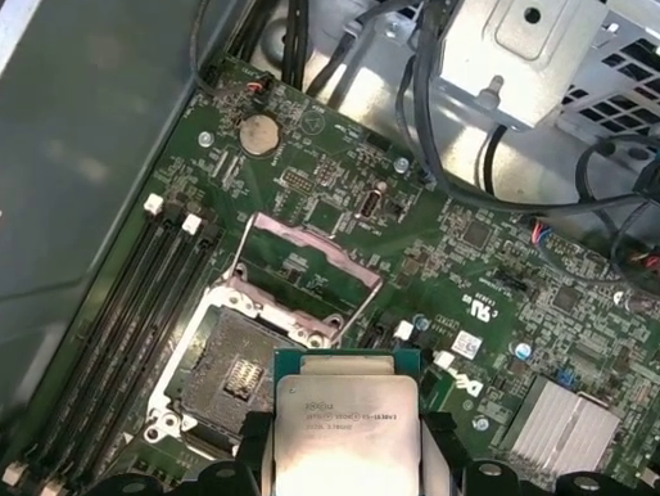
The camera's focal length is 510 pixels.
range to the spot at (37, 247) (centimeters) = 19
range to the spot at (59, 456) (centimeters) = 26
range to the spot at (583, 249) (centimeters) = 27
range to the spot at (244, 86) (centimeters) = 26
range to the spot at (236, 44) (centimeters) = 27
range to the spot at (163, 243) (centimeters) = 25
